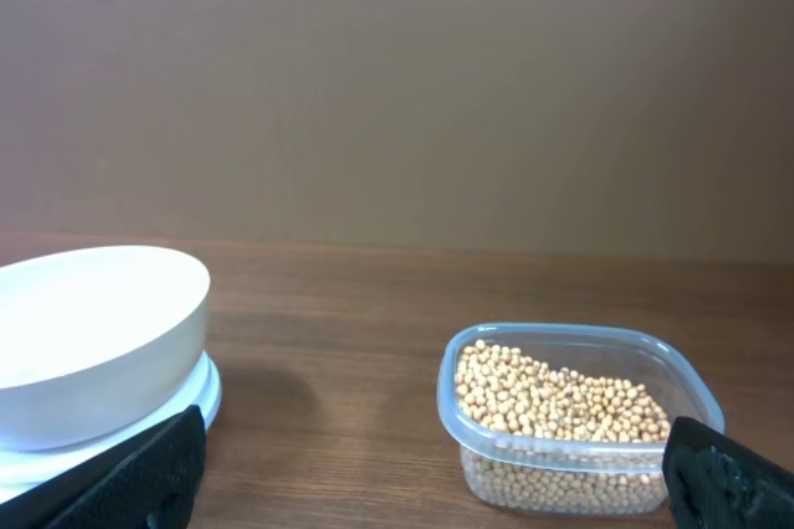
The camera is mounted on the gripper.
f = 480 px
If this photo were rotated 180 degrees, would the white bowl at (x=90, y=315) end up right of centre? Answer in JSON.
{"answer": "yes"}
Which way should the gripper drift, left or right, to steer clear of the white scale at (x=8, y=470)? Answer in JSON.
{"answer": "right"}
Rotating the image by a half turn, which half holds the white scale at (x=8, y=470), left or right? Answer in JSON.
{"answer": "right"}
